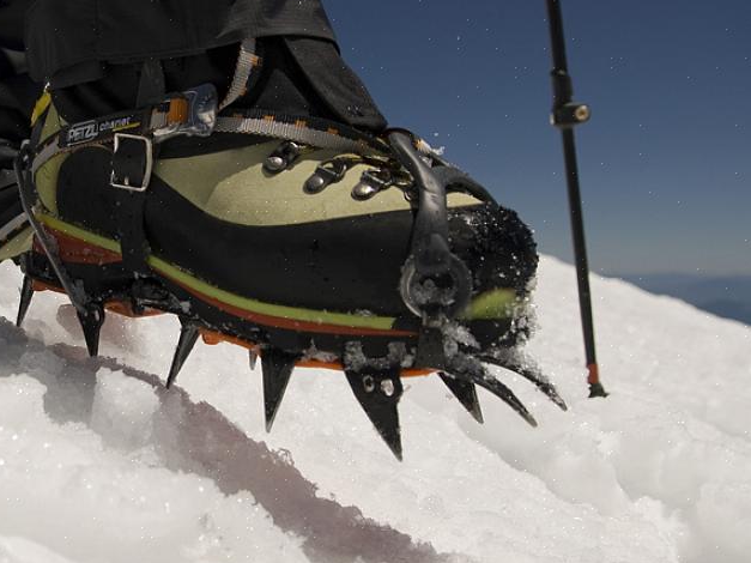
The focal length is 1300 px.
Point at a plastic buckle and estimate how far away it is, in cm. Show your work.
Pixel: (194, 114)
Edge pixels: (171, 137), (216, 90)
Apparent span = √((216 - 171)² + (137 - 90)²) = 65 px
True span ≈ 3.5 cm
Depth = focal length · true span / apparent span = 1300 · 3.5 / 65 = 70.0 cm
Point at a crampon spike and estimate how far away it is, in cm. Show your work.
Pixel: (380, 403)
Edge pixels: (367, 370), (400, 459)
Apparent span = √((400 - 367)² + (459 - 370)²) = 95 px
True span ≈ 4.8 cm
Depth = focal length · true span / apparent span = 1300 · 4.8 / 95 = 65.7 cm
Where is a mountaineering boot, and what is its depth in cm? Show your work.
Pixel: (273, 224)
Edge pixels: (29, 143), (522, 310)
Apparent span = √((522 - 29)² + (310 - 143)²) = 521 px
True span ≈ 28.1 cm
Depth = focal length · true span / apparent span = 1300 · 28.1 / 521 = 70.1 cm
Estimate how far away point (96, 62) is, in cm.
75.0
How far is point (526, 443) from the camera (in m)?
0.977
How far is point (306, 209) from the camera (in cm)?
67.5
